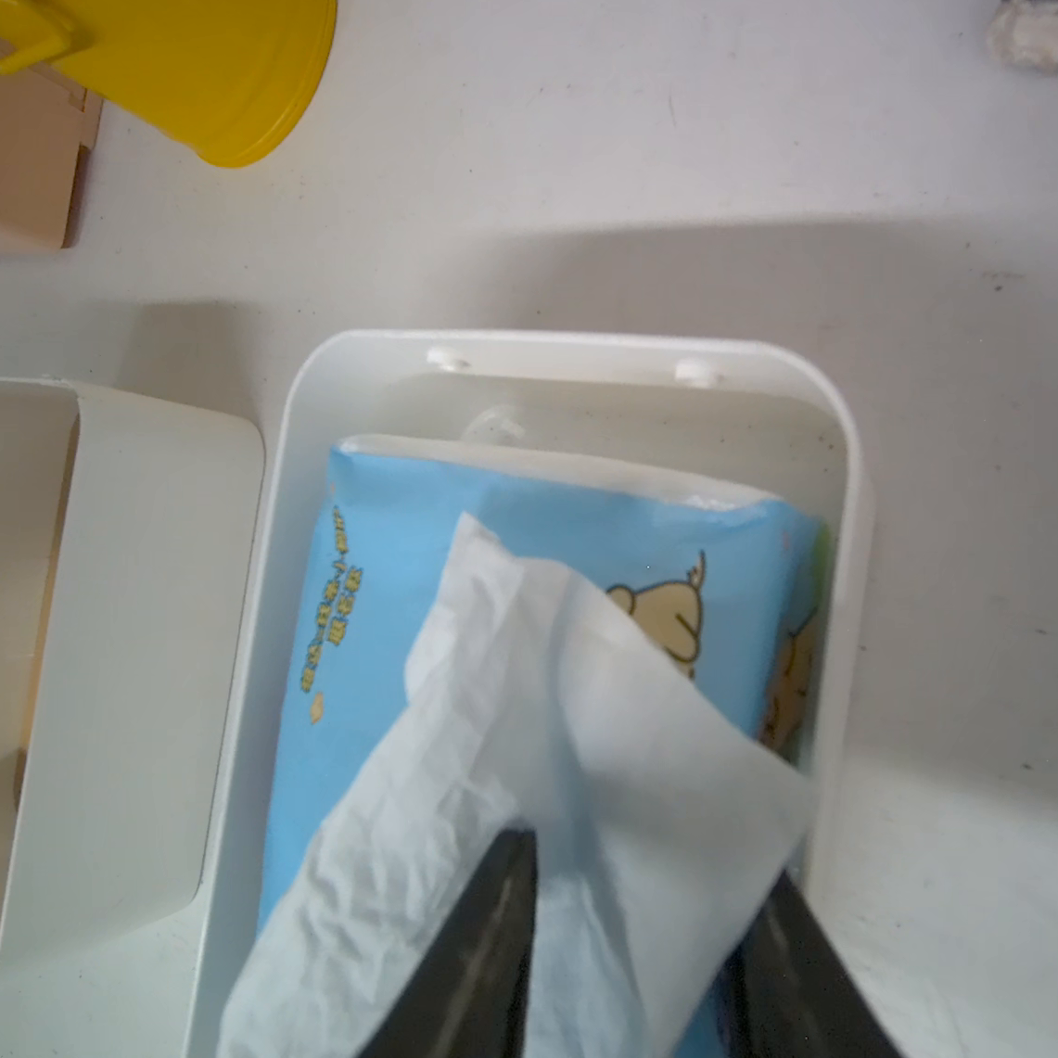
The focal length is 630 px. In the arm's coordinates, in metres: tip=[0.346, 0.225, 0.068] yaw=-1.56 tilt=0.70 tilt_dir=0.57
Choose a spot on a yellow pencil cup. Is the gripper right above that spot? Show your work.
Yellow pencil cup: pixel (200, 40)
Spot straight below the gripper: (622, 866)
Error right in the image ≈ -0.165 m
Error up in the image ≈ 0.206 m
Image right, in the arm's axes = (cos(yaw), sin(yaw)) = (cos(-1.56), sin(-1.56)) = (0.011, -1.000)
Image up, in the arm's axes = (-sin(yaw), cos(yaw)) = (1.000, 0.011)
Move = error right × image right + error up × image up = -0.165 × (0.011, -1.000) + 0.206 × (1.000, 0.011) = (0.204, 0.167) m
New position = tip + move = (0.346, 0.225) + (0.204, 0.167) = (0.550, 0.392) m
Length of the move = √(0.204² + 0.167²) = 0.264 m
Lined up (within 0.02 m)? 0.264 ≥ 0.02, so no
